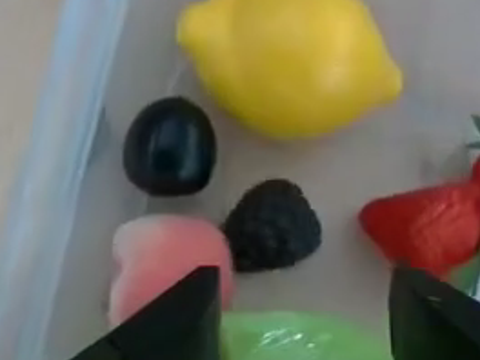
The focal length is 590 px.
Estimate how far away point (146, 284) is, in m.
0.129
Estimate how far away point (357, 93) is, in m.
0.149
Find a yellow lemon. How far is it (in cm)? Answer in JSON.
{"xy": [291, 51], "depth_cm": 14.1}
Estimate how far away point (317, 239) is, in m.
0.163
